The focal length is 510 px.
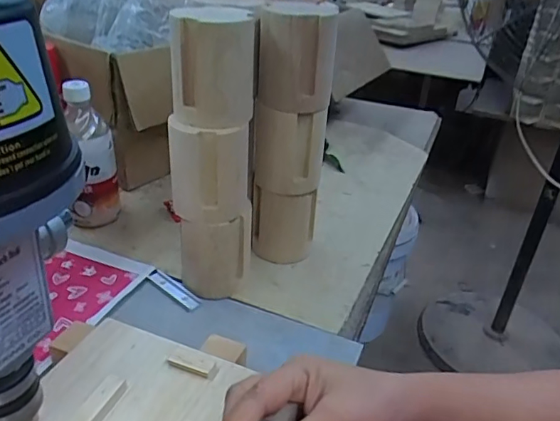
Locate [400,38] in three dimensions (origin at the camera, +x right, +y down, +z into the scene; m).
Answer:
(0.441, -0.626, 1.851)

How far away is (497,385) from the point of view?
1.094ft

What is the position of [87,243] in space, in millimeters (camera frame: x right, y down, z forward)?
(-244, 42, 651)

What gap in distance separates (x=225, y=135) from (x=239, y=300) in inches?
7.63

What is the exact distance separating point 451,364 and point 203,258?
3.680 feet

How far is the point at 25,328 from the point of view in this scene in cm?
21.9

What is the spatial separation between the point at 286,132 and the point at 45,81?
39.2 cm

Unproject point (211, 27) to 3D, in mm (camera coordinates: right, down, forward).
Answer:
(-59, -159, 443)

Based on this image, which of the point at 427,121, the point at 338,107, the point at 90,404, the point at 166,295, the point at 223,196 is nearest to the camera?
the point at 90,404

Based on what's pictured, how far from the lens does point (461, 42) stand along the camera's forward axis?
1989 mm

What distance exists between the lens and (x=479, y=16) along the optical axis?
2.58 m

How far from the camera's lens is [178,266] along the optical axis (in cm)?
62.3

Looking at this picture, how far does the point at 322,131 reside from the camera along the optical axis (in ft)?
1.87

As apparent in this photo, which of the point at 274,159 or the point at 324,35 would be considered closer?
the point at 324,35

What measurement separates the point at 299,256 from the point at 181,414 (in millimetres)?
279

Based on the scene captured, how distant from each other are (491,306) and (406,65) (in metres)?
0.85

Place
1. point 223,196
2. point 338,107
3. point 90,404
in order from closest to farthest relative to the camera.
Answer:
point 90,404 → point 223,196 → point 338,107

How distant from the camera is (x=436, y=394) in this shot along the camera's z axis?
0.32 metres

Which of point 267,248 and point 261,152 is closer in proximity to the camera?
point 261,152

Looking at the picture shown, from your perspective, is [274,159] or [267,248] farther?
[267,248]

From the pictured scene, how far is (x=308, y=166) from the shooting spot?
0.58 meters

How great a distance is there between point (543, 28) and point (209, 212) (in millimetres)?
1398

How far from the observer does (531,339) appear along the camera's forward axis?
151.9cm
